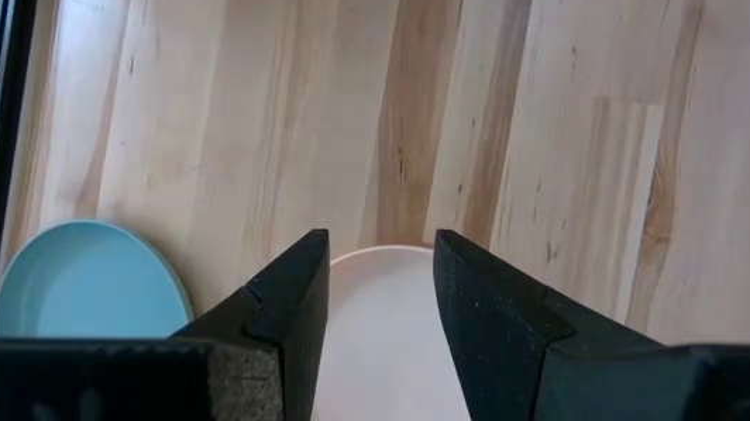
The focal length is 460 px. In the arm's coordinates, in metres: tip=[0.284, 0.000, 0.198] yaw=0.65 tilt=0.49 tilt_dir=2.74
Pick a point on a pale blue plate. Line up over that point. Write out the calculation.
Pale blue plate: pixel (90, 285)
Spot straight below the gripper: (440, 219)
Gap right in the image ≈ -0.288 m
Gap up in the image ≈ -0.056 m
Image right, in the arm's axes = (cos(yaw), sin(yaw)) = (cos(0.65), sin(0.65)) = (0.796, 0.605)
Image up, in the arm's axes = (-sin(yaw), cos(yaw)) = (-0.605, 0.796)
Move = gap right × image right + gap up × image up = -0.288 × (0.796, 0.605) + (-0.056) × (-0.605, 0.796) = (-0.195, -0.219) m
New position = tip + move = (0.284, 0.000) + (-0.195, -0.219) = (0.089, -0.219) m
Distance to move = √((-0.195)² + (-0.219)²) = 0.293 m
Already lined up (within 0.02 m)? 0.293 ≥ 0.02, so no
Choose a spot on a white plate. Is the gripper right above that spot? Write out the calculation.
White plate: pixel (388, 379)
Spot straight below the gripper: (440, 219)
Gap right in the image ≈ -0.038 m
Gap up in the image ≈ -0.113 m
Image right, in the arm's axes = (cos(yaw), sin(yaw)) = (cos(0.65), sin(0.65)) = (0.796, 0.605)
Image up, in the arm's axes = (-sin(yaw), cos(yaw)) = (-0.605, 0.796)
Move = gap right × image right + gap up × image up = -0.038 × (0.796, 0.605) + (-0.113) × (-0.605, 0.796) = (0.038, -0.113) m
New position = tip + move = (0.284, 0.000) + (0.038, -0.113) = (0.322, -0.113) m
Distance to move = √(0.038² + (-0.113)²) = 0.119 m
Lined up (within 0.02 m)? 0.119 ≥ 0.02, so no
